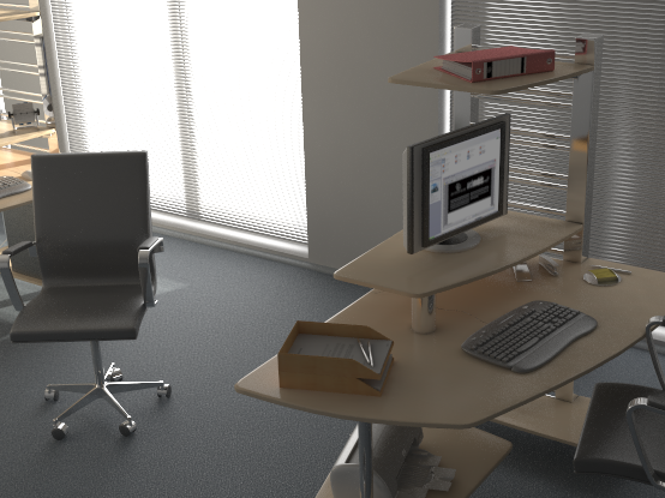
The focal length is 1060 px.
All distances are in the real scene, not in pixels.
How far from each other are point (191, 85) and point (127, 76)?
19.6 inches

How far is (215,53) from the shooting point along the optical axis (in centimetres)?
582

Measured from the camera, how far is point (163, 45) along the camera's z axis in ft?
20.3

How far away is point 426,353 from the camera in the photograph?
3.35 metres

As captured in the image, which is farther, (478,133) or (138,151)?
(138,151)

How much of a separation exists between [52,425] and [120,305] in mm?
647

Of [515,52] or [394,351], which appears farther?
[515,52]

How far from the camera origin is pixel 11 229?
5.48 metres

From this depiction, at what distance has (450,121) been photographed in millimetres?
5156

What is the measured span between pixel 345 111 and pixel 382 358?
245 centimetres

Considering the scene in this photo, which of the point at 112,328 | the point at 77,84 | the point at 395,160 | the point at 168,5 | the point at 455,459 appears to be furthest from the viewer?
the point at 77,84

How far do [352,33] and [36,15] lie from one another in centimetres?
153

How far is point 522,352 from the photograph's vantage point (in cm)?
330

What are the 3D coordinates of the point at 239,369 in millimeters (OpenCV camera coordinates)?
(-423, 545, 4818)

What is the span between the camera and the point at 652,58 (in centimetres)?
451

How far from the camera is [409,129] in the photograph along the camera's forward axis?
522 cm

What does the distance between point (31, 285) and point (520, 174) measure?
2683 mm

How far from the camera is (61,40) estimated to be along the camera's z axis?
651cm

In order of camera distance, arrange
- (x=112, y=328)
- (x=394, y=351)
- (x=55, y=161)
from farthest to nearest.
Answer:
(x=55, y=161), (x=112, y=328), (x=394, y=351)

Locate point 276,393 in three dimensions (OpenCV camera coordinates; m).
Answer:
(-0.17, 0.43, 3.15)

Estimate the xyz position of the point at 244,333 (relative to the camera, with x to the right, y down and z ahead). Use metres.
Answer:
(-0.43, 0.41, 5.15)

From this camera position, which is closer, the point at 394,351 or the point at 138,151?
the point at 394,351

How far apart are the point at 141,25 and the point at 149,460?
9.48ft
